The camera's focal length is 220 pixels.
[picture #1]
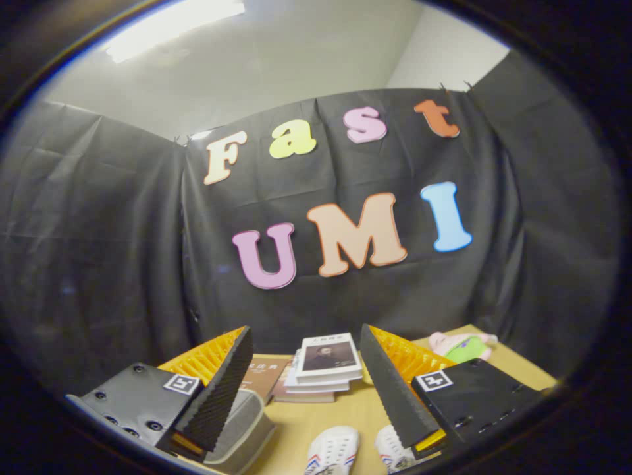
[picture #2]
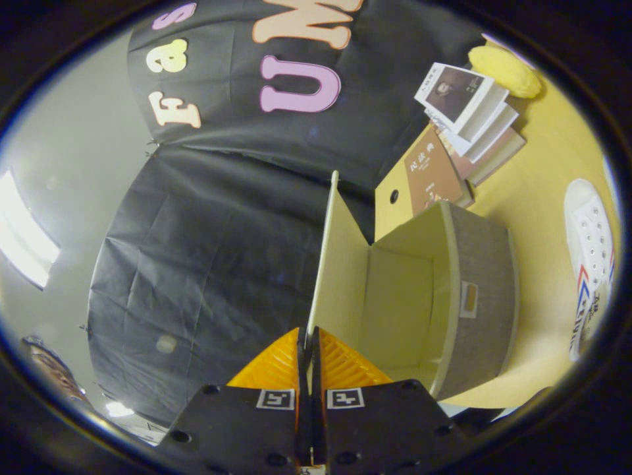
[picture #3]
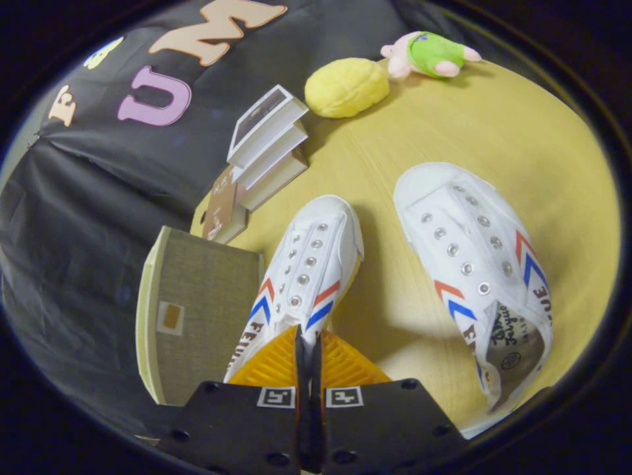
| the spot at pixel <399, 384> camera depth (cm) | 6.1 |
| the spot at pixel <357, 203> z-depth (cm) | 26.7 |
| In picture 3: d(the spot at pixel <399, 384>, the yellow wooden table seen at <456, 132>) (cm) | 29.0 |
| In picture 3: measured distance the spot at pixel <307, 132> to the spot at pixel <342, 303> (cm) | 38.5 |
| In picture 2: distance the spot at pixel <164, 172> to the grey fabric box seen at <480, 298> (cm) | 130.9 |
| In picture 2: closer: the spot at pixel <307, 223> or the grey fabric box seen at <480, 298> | grey fabric box seen at <480, 298> |
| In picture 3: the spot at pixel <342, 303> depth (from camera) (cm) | 22.8 |
